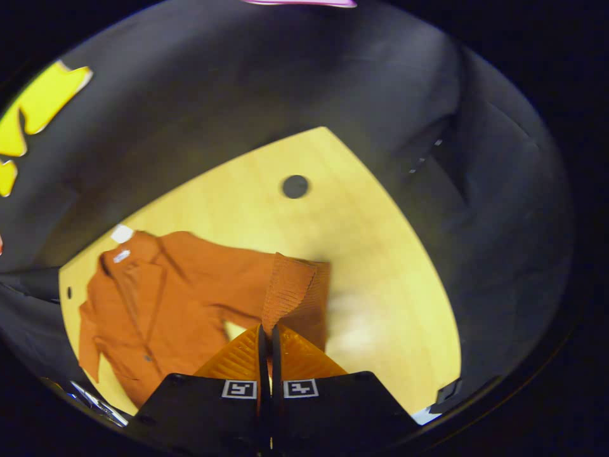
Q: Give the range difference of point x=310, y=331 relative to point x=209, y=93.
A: -5.0 centimetres
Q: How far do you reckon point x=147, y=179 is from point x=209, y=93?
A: 24.3 centimetres
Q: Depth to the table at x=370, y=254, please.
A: 30.0 centimetres
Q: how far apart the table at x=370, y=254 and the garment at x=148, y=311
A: 41.0 centimetres
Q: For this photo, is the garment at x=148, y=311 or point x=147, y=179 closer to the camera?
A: the garment at x=148, y=311
